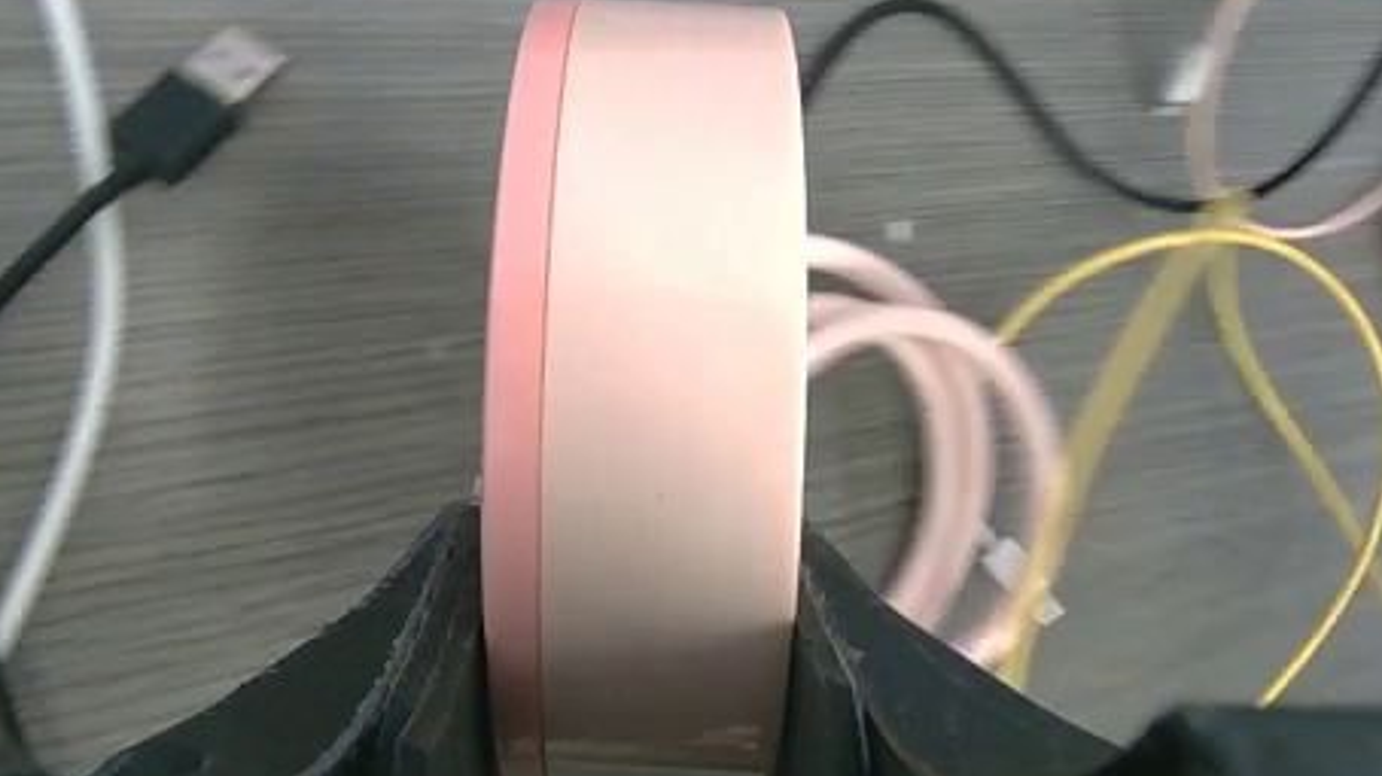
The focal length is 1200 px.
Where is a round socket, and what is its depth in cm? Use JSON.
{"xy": [643, 397], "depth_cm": 10.2}
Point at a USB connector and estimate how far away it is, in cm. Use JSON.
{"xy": [223, 68], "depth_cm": 20.0}
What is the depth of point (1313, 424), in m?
0.34
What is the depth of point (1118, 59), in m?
0.31
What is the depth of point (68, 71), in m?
0.19
